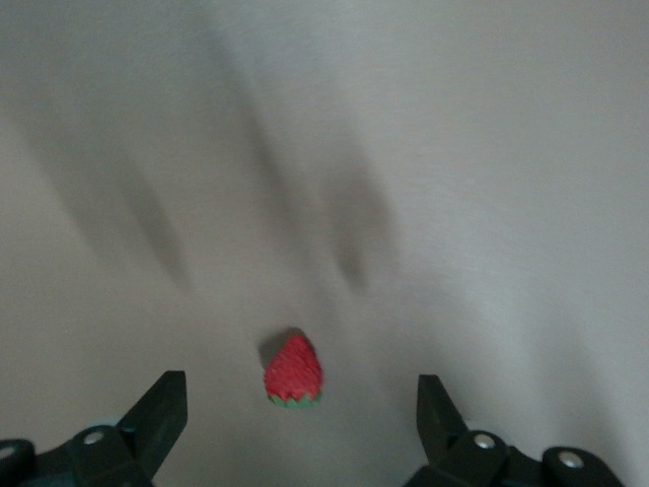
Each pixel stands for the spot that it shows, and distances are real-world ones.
Tell me how far it is between the point at (x=323, y=63) and the point at (x=245, y=24). Don't use digits.
Answer: Thirty-eight millimetres
Compare the depth of the point at (x=257, y=255) and the point at (x=245, y=24). Which is farther?
Answer: The point at (x=257, y=255)
how far away is the point at (x=516, y=132) from the camera in this shot
Don't use digits.
Answer: One hundred eighty-three millimetres
Which one's nearer, the point at (x=178, y=447) or the point at (x=323, y=63)?
Answer: The point at (x=323, y=63)
What's the range from the camera to the point at (x=350, y=406)? Don't use digits.
Answer: Two hundred twenty-four millimetres
Judging from the image, how far is the point at (x=516, y=132) from the point at (x=178, y=447)? Don't use digits.
Answer: Two hundred fifty-two millimetres
Now find how far the point at (x=586, y=89) is from the point at (x=257, y=255). Don't use digits.
Answer: One hundred seventy-three millimetres
